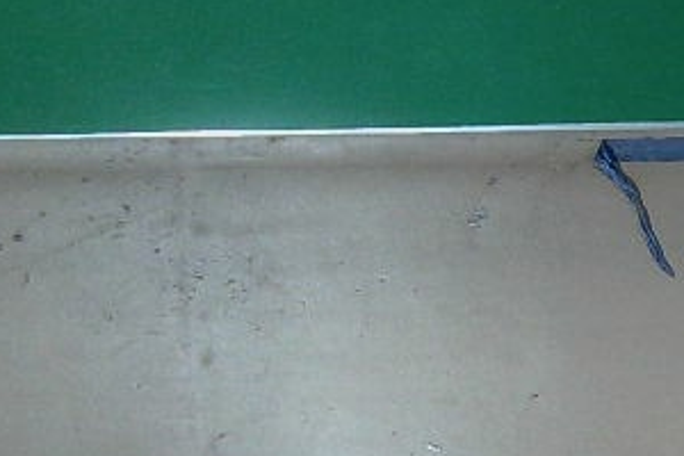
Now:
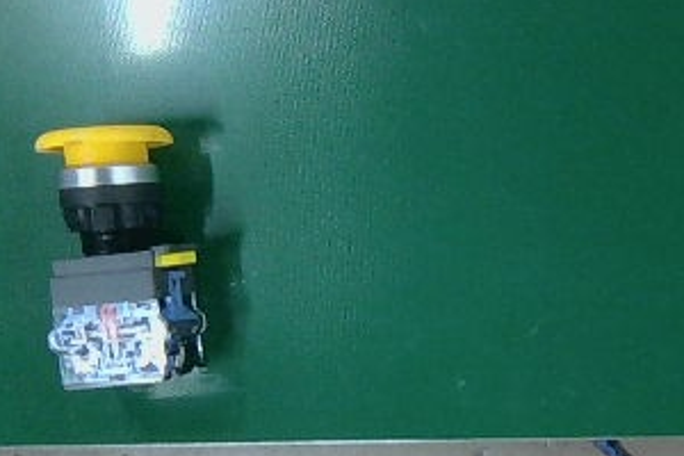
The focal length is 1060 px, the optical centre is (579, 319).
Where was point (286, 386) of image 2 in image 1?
[330, 78]
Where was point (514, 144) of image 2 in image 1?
out of view
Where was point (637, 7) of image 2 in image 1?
out of view
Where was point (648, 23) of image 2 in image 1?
out of view
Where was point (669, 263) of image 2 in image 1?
out of view
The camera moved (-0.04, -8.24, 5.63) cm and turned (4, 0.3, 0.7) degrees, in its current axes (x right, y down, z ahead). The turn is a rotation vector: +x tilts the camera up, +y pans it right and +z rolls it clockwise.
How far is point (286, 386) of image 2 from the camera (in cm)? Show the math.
Same point in image 1: (330, 78)
Lens distortion: small
With the camera's turn undone = (330, 78) rotated by (-4, -0.3, -0.7) degrees = (325, 158)
Disparity in y = 158 − 386 = -228 px
Pixels from centre = 158 − 319 = -161 px
Depth = (focal length × move down − pixels from centre × move ahead) / disparity = (1060 × (-8.24) − (-161) × 5.63) / (-228) = (-8734.4 − (-906.43)) / (-228) = -7827.97 / (-228) = 34.3 cm
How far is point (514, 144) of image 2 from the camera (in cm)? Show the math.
Same point in image 1: out of view, so can't triangulate
Estimated depth ≈ 33.6 cm
